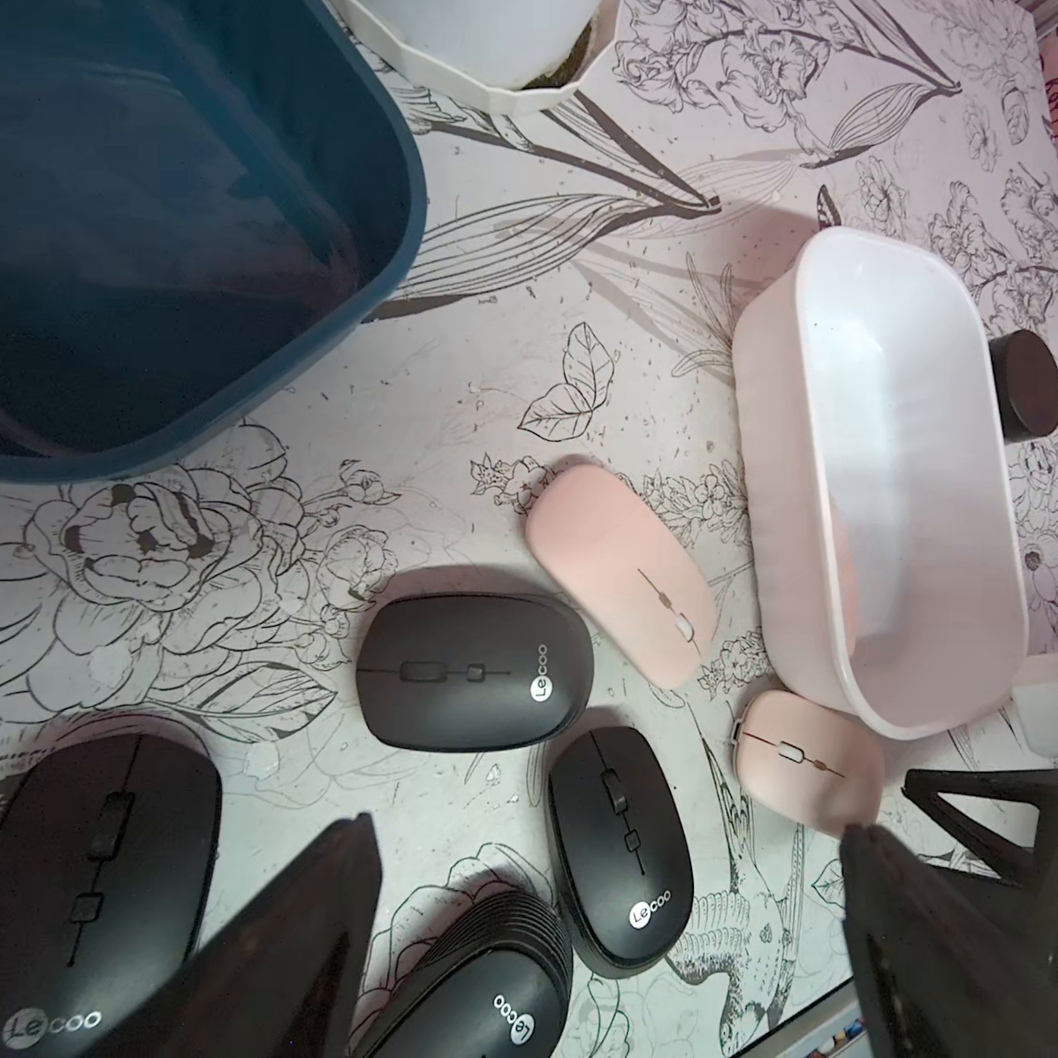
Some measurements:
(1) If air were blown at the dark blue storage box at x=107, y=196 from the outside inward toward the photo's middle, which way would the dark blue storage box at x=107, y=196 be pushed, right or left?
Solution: right
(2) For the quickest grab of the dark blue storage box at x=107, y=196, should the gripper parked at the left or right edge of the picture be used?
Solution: left
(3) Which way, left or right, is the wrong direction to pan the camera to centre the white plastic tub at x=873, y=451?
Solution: left
